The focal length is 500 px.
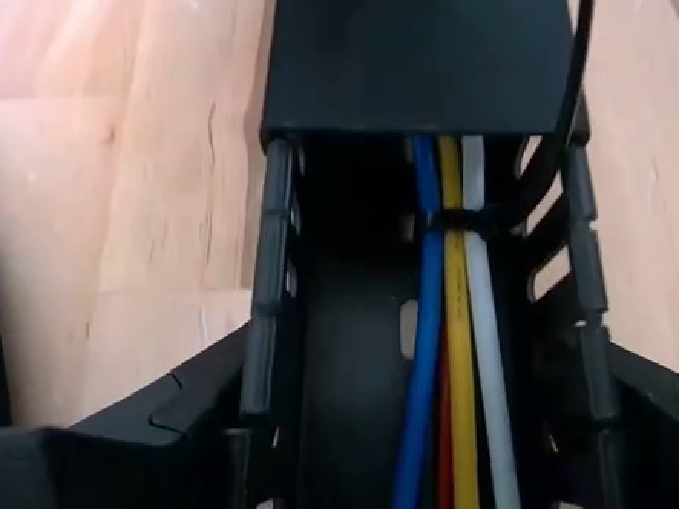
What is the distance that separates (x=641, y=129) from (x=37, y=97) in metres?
0.167

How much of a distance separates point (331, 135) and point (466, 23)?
0.112 ft

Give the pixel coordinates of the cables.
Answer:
[455,357]

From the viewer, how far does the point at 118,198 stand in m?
0.129

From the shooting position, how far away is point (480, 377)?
0.314ft

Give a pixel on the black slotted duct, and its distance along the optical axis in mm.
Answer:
(411, 49), 91 mm

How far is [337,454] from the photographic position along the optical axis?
102 millimetres

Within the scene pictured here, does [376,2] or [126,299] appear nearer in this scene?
[376,2]

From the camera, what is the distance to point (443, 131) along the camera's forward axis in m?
0.087

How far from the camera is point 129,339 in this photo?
11.5 cm

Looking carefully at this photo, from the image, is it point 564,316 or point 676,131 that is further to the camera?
point 676,131

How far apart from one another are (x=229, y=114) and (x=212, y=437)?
95 millimetres

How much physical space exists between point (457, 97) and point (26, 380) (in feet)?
0.357

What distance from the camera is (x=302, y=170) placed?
0.319 feet

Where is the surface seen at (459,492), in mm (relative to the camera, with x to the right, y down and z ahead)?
(22, 44, 90)

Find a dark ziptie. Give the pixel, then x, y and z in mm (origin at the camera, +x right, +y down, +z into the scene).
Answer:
(465,220), at (26, -7, 103)

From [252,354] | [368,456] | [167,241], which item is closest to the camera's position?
[252,354]

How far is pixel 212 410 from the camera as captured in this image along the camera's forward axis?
6.7cm

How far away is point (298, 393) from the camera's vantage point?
102 millimetres

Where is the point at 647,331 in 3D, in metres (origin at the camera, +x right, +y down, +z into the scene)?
(0.071, 0.018, 0.109)
